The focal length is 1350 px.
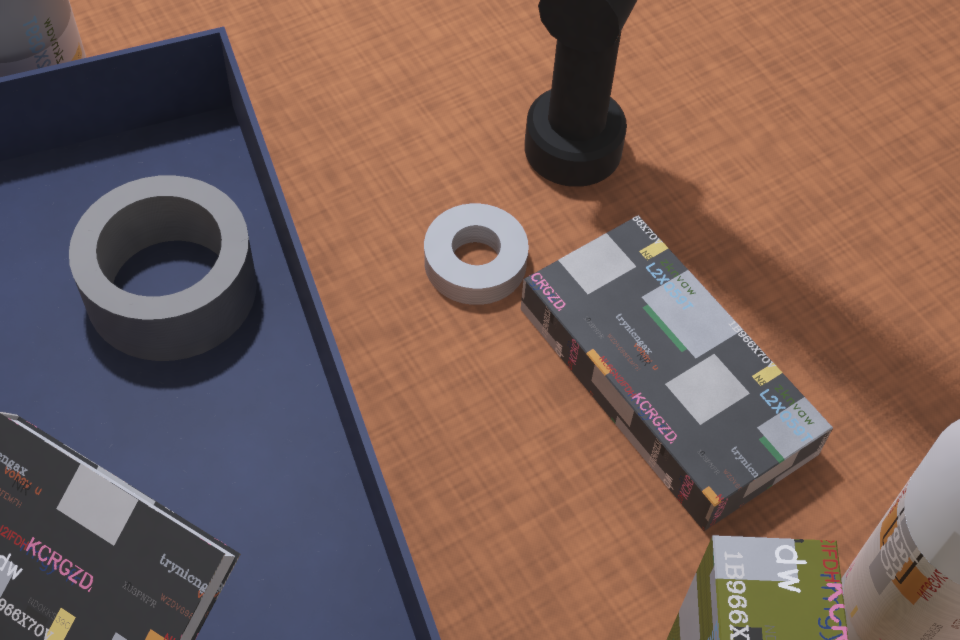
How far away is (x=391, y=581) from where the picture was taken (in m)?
0.767

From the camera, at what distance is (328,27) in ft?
3.282

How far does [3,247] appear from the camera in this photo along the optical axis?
881mm

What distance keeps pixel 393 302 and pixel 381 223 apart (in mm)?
64

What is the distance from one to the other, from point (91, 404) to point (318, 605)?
0.631 feet

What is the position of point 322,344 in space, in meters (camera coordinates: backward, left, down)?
(-0.800, 0.093, 0.014)

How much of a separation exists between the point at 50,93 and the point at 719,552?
0.552 metres

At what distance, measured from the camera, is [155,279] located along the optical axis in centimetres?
87.2

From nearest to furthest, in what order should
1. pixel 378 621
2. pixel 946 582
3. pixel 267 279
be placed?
pixel 946 582 < pixel 378 621 < pixel 267 279

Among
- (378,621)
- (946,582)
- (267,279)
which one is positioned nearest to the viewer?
(946,582)

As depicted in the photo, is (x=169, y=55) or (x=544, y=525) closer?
(x=544, y=525)

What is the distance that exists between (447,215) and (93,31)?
316mm

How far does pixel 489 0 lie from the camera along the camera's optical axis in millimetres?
1021

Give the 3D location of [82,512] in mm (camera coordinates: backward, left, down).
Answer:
(-619, 182, 88)

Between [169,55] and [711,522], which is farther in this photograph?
[169,55]

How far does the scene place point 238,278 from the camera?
0.821m

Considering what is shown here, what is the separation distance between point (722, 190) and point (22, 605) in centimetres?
53.6

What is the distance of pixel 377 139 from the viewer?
0.944m

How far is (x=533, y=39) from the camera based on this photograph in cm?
100.1

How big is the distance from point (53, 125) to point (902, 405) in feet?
1.916

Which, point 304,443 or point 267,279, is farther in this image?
point 267,279

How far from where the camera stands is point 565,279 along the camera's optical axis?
33.14 inches

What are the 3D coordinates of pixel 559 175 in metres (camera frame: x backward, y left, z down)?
(-0.915, -0.054, -0.098)
